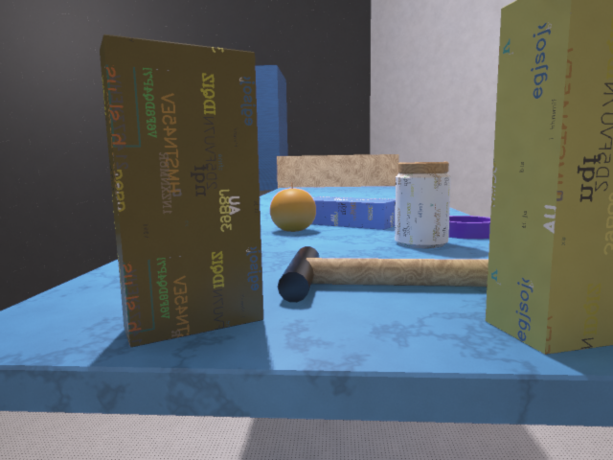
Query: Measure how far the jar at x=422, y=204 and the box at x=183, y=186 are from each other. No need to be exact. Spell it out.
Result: Thirty-six centimetres.
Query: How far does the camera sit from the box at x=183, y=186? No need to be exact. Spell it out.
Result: Twenty-eight centimetres.
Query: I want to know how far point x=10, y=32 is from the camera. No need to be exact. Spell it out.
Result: Two hundred ten centimetres.
